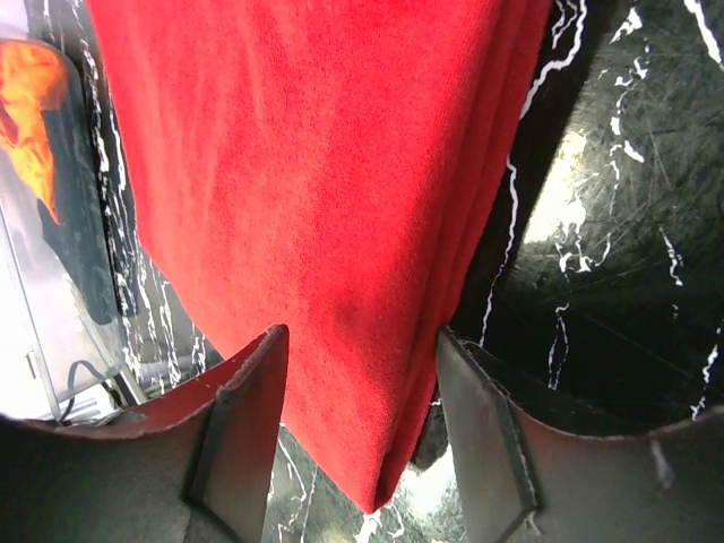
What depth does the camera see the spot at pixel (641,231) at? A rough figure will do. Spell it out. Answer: ten centimetres
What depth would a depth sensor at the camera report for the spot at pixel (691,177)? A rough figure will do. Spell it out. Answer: nine centimetres
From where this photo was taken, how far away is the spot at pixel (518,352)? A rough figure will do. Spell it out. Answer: thirteen centimetres
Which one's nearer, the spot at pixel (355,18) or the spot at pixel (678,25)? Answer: the spot at pixel (678,25)
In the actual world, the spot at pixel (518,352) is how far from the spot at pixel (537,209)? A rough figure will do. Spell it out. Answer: four centimetres
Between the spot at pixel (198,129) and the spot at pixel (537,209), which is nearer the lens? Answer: the spot at pixel (537,209)
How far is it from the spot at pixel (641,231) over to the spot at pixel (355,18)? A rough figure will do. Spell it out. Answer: nine centimetres
